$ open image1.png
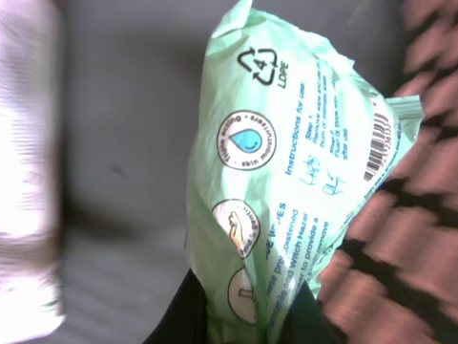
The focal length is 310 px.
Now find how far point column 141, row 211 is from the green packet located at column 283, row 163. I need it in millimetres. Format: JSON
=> {"result_mm": 151}
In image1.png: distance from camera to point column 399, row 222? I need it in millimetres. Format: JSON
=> {"result_mm": 144}
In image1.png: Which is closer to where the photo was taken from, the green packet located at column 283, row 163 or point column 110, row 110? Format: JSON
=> {"result": "green packet located at column 283, row 163"}
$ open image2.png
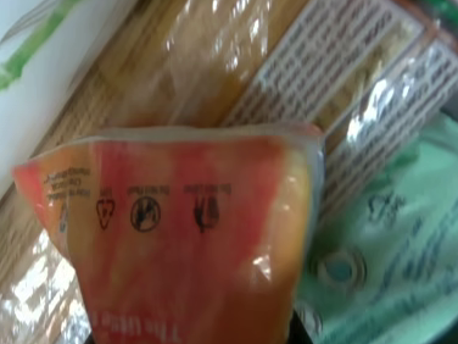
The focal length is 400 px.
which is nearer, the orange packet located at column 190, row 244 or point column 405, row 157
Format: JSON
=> {"result": "orange packet located at column 190, row 244"}
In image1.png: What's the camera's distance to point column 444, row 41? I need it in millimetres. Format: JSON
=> {"result_mm": 159}
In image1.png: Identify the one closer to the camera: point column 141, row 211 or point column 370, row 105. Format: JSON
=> {"result": "point column 370, row 105"}
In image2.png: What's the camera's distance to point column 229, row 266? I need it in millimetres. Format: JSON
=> {"result_mm": 63}
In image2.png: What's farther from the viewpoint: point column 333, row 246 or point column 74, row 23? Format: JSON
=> {"result": "point column 333, row 246"}
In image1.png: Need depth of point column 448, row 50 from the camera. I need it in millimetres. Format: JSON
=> {"result_mm": 155}
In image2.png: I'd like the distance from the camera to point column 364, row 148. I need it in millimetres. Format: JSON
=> {"result_mm": 76}
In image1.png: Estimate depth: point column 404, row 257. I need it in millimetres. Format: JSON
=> {"result_mm": 133}
